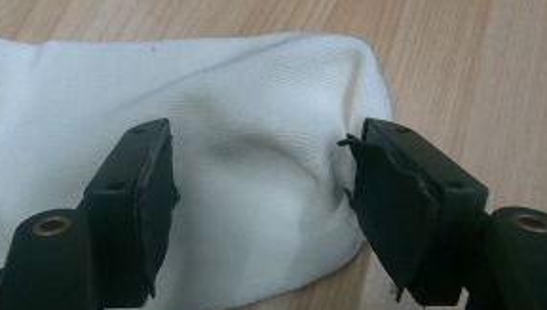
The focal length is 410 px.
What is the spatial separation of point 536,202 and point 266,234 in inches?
3.09

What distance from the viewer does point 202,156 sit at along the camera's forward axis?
9.8 centimetres

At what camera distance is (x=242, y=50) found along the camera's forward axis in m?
0.119

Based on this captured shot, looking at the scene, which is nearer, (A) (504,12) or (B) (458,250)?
(B) (458,250)

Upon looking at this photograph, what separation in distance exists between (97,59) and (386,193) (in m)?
0.090

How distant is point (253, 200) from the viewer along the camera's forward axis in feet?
0.312

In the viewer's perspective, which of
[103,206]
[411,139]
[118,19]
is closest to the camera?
[103,206]

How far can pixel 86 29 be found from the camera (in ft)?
0.406

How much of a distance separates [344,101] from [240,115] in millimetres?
27

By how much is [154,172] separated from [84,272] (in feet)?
0.085

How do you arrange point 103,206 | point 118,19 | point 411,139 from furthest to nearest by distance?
point 118,19
point 411,139
point 103,206

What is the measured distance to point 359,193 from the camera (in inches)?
3.79

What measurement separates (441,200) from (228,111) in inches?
2.03

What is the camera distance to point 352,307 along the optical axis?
0.338 ft

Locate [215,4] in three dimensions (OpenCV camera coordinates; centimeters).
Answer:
(-1.9, -4.8, 13.2)

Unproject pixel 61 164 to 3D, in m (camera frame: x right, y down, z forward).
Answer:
(-0.052, 0.002, 0.097)

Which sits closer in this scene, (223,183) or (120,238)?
(120,238)

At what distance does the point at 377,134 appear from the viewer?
9.5 cm

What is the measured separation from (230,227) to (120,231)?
0.094 ft

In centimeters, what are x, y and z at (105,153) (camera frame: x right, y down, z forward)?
(-4.1, 0.0, 9.7)

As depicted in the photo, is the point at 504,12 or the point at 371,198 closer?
the point at 371,198

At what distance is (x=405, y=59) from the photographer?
132 millimetres

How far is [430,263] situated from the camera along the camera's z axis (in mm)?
76
